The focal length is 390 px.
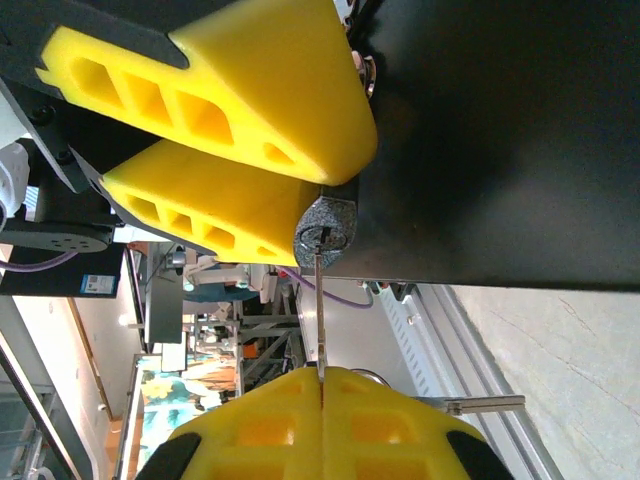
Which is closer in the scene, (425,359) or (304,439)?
(304,439)

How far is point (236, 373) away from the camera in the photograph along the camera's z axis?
3396mm

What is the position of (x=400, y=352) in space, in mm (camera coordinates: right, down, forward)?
(111, 145, 513)

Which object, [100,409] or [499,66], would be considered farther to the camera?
[100,409]

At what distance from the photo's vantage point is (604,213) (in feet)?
0.219

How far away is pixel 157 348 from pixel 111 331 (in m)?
1.480

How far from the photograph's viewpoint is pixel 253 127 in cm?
7.0

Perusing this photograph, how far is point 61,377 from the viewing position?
13.312ft

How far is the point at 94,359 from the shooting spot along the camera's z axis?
4765 mm

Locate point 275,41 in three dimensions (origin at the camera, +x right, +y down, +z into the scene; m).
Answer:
(-0.007, -0.034, 0.066)

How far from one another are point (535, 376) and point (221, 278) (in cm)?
124.9

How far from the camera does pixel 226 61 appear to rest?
6.2cm

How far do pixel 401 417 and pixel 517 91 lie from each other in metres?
0.062

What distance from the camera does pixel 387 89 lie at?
0.101m

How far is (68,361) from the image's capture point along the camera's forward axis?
4231mm

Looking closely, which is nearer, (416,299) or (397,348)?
(416,299)

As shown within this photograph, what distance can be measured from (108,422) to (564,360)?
5894mm
